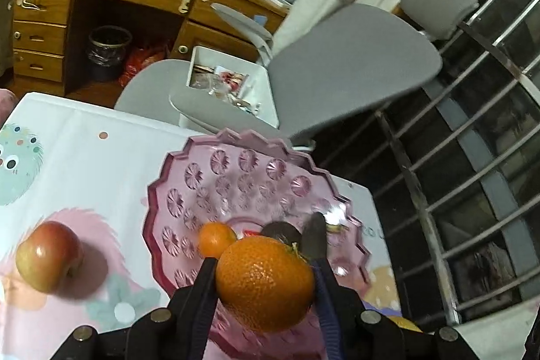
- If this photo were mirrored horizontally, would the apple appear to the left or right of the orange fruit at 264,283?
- Right.
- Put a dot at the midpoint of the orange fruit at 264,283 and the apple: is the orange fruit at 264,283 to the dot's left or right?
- Right.
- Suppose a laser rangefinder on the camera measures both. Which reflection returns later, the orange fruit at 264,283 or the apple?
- The apple.
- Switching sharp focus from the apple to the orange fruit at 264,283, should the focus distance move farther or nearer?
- Nearer.
